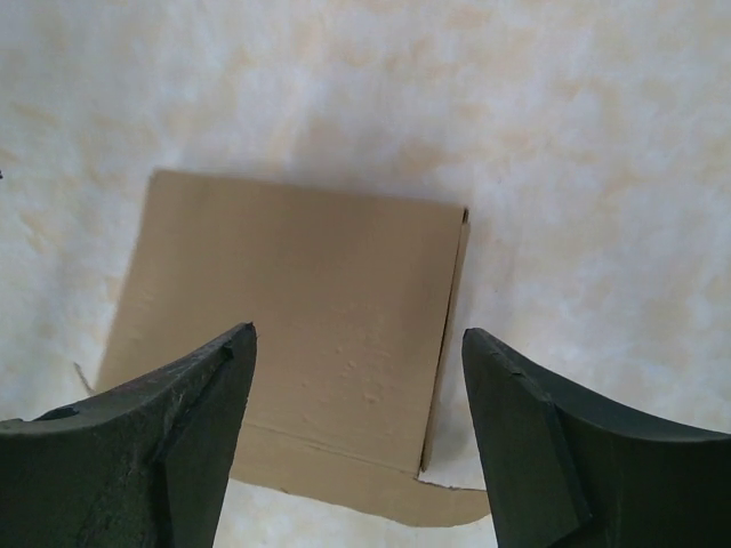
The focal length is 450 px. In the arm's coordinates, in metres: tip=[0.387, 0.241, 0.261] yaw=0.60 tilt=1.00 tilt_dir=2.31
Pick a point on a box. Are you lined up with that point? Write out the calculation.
Box: pixel (340, 276)
Spot straight below the gripper: (407, 334)
Offset right in the picture ≈ -0.049 m
Offset up in the picture ≈ 0.041 m
Picture right, in the arm's axes = (cos(yaw), sin(yaw)) = (cos(0.60), sin(0.60)) = (0.825, 0.565)
Picture up, in the arm's axes = (-sin(yaw), cos(yaw)) = (-0.565, 0.825)
Move = offset right × picture right + offset up × picture up = -0.049 × (0.825, 0.565) + 0.041 × (-0.565, 0.825) = (-0.064, 0.006) m
Target = tip + move = (0.387, 0.241) + (-0.064, 0.006) = (0.323, 0.247) m
Distance to move = √((-0.064)² + 0.006²) = 0.064 m
Lined up (within 0.02 m)? 0.064 ≥ 0.02, so no
